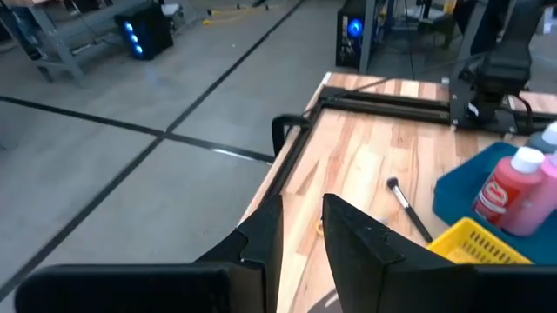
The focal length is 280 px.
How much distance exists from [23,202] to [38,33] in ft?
6.70

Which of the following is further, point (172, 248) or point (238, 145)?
point (238, 145)

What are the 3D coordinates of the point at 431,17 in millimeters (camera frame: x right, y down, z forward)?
(1421, -1333, 2623)

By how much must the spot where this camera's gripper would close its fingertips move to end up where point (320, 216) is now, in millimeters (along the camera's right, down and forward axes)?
(64, 85, 405)

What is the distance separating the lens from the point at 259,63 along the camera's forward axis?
299.4 cm

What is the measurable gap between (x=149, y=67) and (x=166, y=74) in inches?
14.22

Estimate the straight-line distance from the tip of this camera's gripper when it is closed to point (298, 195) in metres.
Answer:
0.45

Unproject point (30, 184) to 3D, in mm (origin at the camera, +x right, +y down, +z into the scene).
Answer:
(-1796, 183, 1999)

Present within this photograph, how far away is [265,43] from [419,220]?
10.771 feet

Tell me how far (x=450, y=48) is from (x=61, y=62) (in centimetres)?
390.4

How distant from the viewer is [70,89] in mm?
3059

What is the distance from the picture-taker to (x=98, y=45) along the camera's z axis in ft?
12.73

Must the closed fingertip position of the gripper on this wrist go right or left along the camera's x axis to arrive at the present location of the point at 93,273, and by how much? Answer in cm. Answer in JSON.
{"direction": "left", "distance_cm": 3.3}

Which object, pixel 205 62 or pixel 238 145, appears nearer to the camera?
pixel 238 145

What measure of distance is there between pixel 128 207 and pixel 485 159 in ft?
6.04

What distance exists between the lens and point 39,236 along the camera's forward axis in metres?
1.66

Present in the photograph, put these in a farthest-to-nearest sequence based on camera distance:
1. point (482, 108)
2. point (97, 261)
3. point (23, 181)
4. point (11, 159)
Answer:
point (11, 159), point (23, 181), point (97, 261), point (482, 108)

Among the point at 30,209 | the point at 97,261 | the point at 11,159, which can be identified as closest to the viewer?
the point at 97,261

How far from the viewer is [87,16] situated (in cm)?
290.0

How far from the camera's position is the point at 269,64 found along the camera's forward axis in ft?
9.62

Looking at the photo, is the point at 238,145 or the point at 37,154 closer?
the point at 238,145

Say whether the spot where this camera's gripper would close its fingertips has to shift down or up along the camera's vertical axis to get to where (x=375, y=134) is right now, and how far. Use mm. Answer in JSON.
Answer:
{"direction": "up", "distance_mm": 78}

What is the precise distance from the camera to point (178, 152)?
6.832 feet

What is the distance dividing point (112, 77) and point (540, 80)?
4013 mm

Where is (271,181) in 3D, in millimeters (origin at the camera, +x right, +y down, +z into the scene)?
(-17, 45, 574)

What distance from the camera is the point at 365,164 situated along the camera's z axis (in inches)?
23.45

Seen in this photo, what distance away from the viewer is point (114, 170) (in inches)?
79.26
